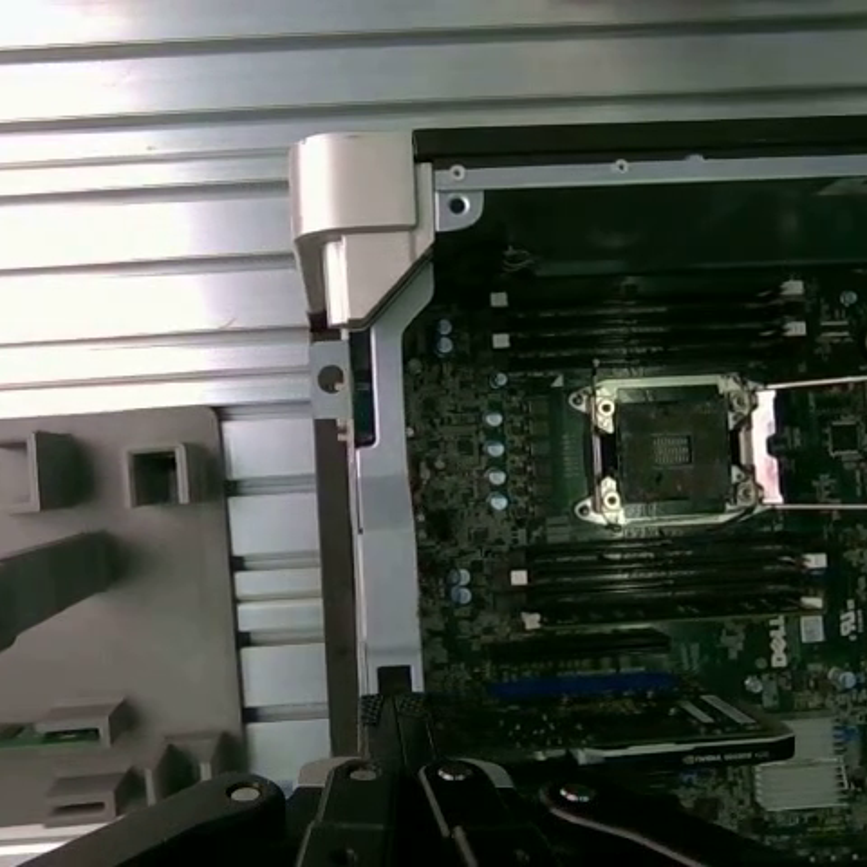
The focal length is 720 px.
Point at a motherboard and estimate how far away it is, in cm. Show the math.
Location: (672, 522)
Edges: (668, 275), (668, 792)
Apparent size = 792 - 275 = 517 px
Real size ≈ 26.1 cm
Depth = focal length · real size / apparent size = 720 · 26.1 / 517 = 36.3 cm
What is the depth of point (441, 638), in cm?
35.8
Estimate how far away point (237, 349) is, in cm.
38.0
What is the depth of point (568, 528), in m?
0.36
